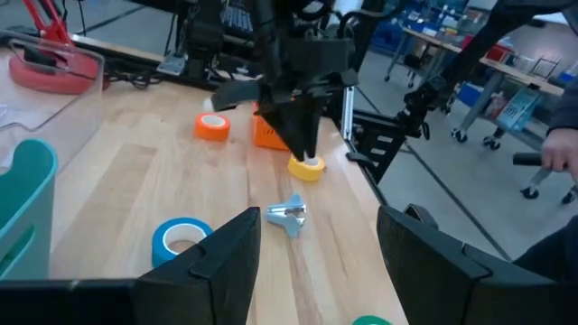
Input: Split the photo with one vertical cut so the tape roll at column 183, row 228 and the yellow tape land in different parts: is the yellow tape in the left or right part?
Output: right
Input: If a robot cleared objects in order of distance from the camera, farthest first, would the tape roll be cleared before the yellow tape?
Output: no
Input: If this image were shown on a transparent display and viewed from its back, is the yellow tape to the left or right of the tape roll?
Output: left
Input: When rendering a z-buffer whose values increase with distance from the camera, which has the smaller value, the tape roll or the yellow tape?
Output: the tape roll
